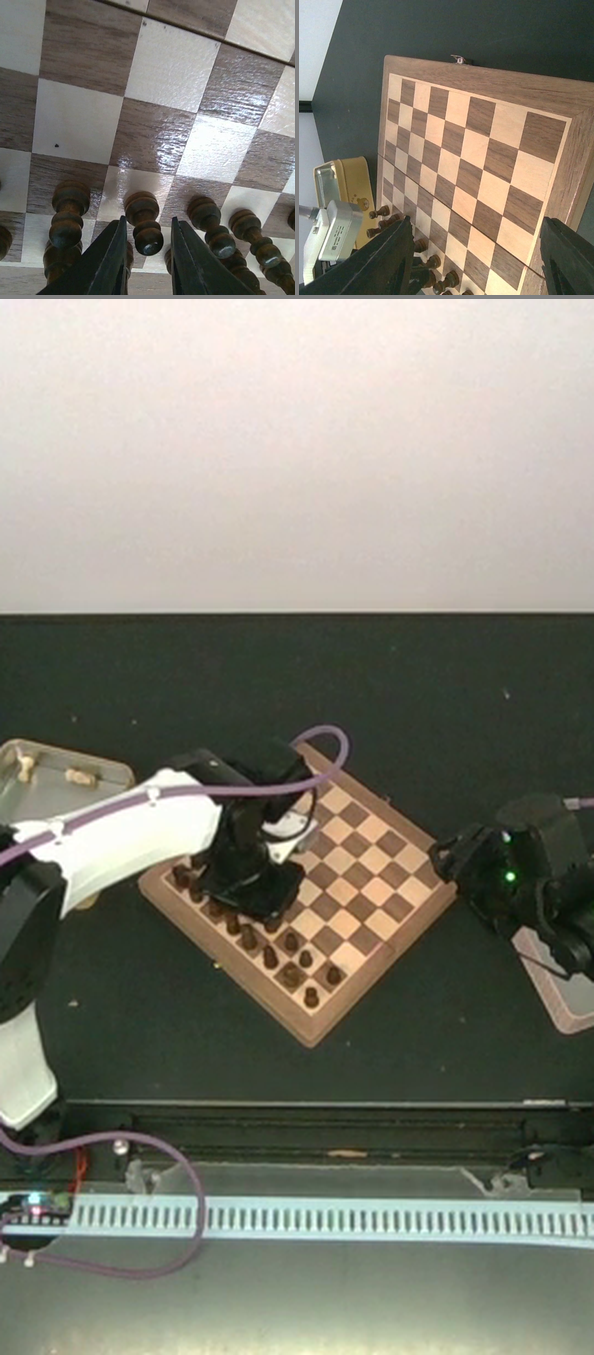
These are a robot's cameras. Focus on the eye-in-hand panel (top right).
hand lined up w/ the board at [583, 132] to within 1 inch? no
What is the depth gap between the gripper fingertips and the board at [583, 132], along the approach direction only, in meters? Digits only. 0.070
